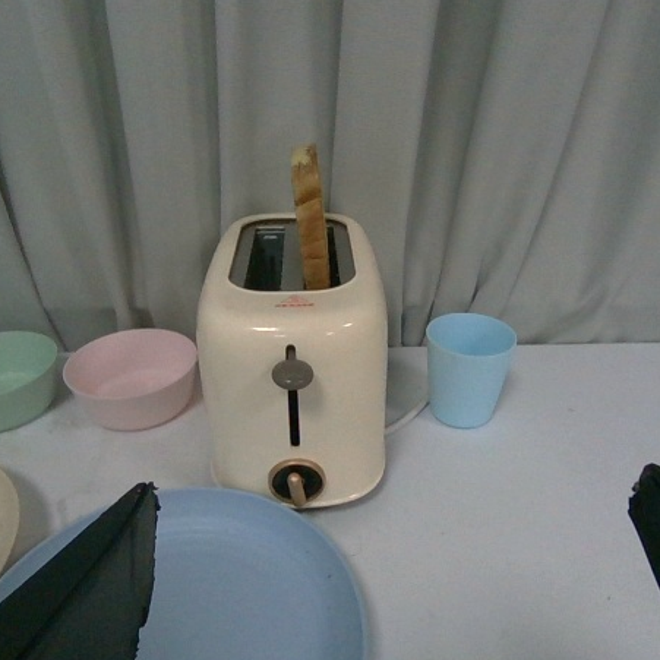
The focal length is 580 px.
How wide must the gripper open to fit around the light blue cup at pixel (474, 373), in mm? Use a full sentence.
A grasp on the light blue cup at pixel (474, 373) requires a jaw opening of about 65 mm.
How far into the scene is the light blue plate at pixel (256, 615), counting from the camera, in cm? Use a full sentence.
In this image, the depth of the light blue plate at pixel (256, 615) is roughly 36.0 cm.
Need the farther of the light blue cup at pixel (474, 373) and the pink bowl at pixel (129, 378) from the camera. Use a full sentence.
In this photo, of the light blue cup at pixel (474, 373) and the pink bowl at pixel (129, 378), the more distant one is the pink bowl.
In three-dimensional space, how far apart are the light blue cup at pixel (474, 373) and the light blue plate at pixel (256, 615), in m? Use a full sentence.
Going straight from the light blue cup at pixel (474, 373) to the light blue plate at pixel (256, 615) covers 0.252 m.
